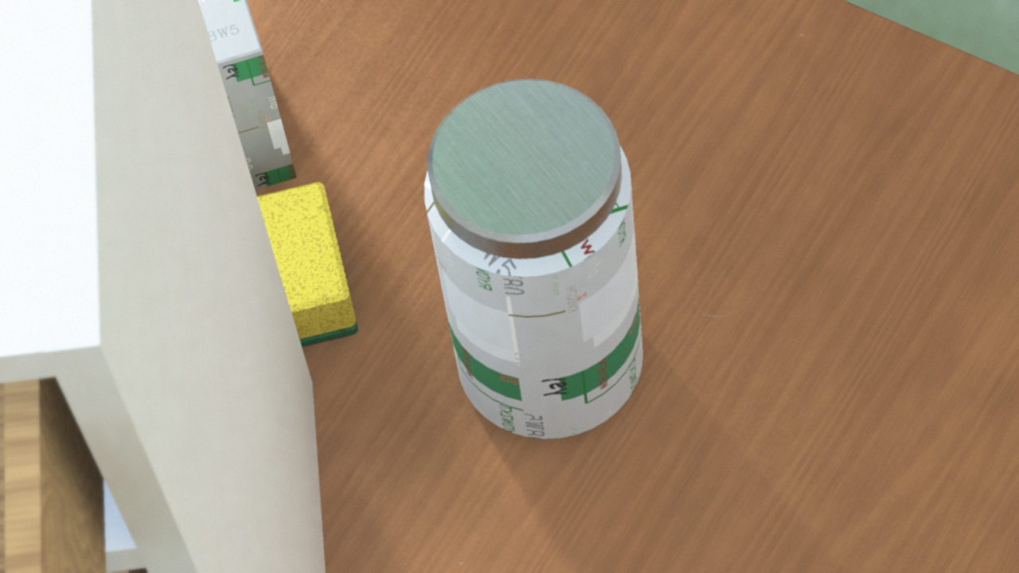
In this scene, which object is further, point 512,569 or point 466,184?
point 512,569

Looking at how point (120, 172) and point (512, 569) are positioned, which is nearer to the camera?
point (120, 172)

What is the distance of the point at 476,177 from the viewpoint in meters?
0.936

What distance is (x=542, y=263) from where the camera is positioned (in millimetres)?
937

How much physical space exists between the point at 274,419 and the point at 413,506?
13.6 centimetres

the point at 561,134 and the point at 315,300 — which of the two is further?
the point at 315,300

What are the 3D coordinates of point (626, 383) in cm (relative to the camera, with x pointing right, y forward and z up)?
(4.5, 104.1, -3.7)

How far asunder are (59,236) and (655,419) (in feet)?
1.569

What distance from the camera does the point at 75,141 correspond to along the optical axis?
0.619 m

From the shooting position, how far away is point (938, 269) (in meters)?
1.077

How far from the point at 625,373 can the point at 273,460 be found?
18.0cm

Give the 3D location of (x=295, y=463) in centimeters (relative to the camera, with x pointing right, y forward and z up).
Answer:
(-7.6, 97.3, -6.3)

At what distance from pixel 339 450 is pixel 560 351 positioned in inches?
4.60

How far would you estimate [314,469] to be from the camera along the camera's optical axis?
1.037 m

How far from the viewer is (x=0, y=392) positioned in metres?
0.705

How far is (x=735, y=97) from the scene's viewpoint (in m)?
1.124

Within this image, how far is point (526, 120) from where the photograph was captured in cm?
94.6
